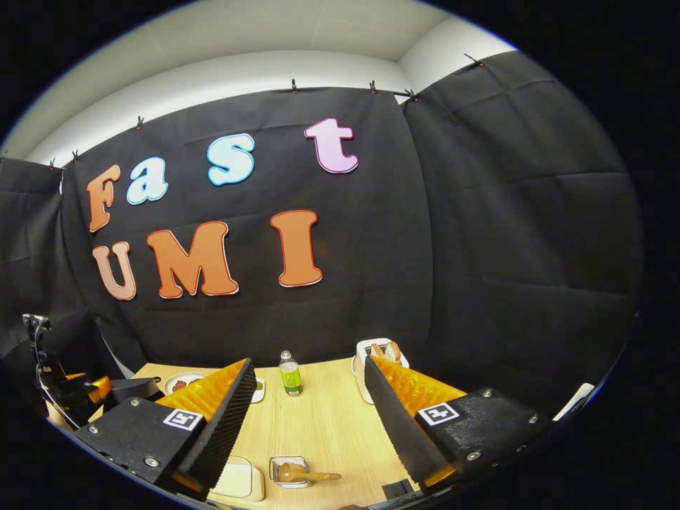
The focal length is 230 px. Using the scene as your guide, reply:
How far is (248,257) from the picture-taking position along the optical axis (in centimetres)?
79.7

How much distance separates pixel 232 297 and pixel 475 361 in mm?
1012

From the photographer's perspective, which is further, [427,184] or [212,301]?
[427,184]

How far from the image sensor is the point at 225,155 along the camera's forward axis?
73.0 cm

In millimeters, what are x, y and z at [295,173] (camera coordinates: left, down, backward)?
(157, -351, -798)

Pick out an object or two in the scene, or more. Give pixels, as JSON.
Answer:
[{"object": "chopstick holder", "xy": [288, 471]}]

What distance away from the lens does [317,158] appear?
80.9 cm

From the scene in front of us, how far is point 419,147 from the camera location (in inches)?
34.88

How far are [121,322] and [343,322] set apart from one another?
3.759 ft

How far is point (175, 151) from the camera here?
26.62 inches

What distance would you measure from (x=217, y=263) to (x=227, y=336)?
0.352 m

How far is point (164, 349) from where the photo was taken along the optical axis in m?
0.758

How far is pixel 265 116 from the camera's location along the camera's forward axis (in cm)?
74.5

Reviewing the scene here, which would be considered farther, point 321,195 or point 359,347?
point 321,195

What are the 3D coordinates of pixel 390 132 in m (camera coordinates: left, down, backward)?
(-0.245, -0.608, -0.856)

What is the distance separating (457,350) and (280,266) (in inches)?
32.40

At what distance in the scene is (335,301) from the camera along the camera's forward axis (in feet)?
2.908
